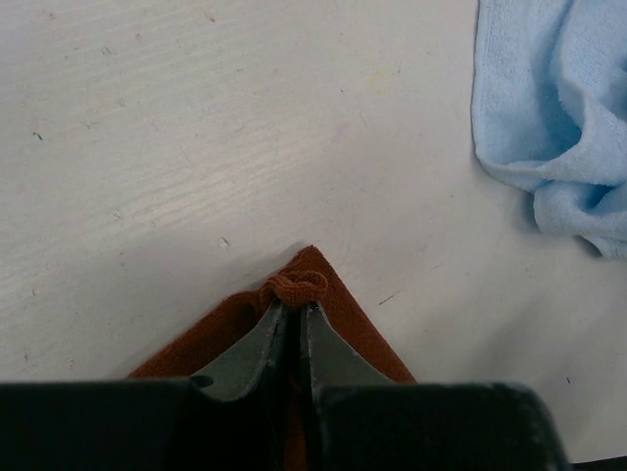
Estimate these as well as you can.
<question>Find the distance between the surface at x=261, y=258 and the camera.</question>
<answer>164 millimeters</answer>
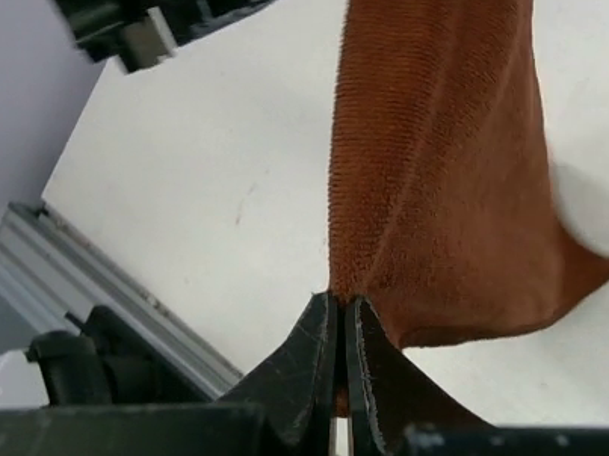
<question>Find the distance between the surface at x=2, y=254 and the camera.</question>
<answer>731 millimeters</answer>
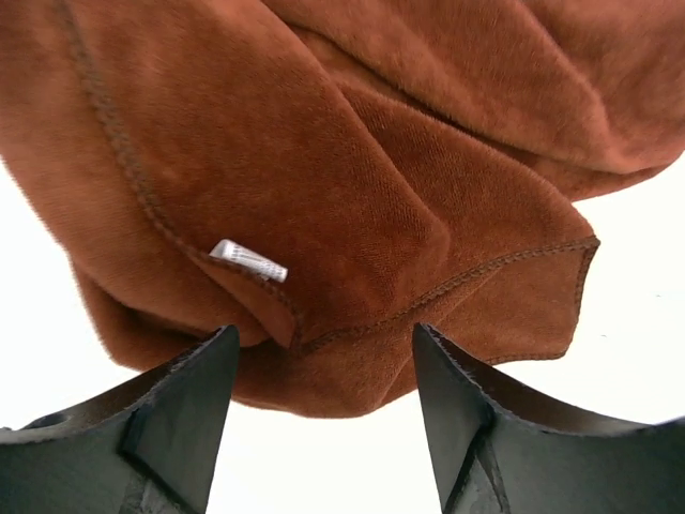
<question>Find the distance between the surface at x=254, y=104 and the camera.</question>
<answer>137 millimeters</answer>
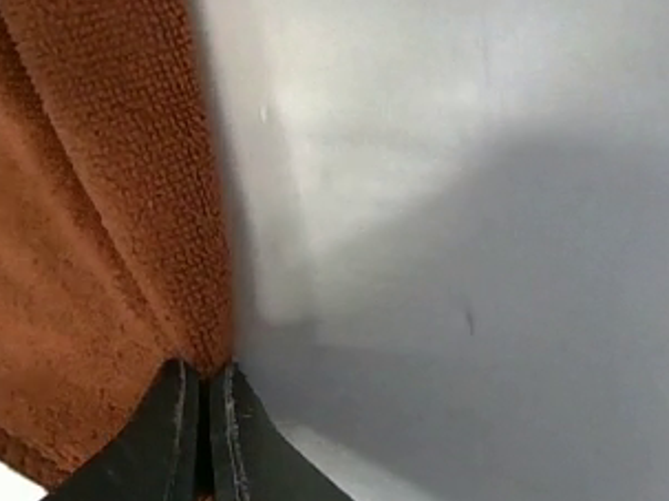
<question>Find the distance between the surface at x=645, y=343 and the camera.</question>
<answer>115 millimeters</answer>
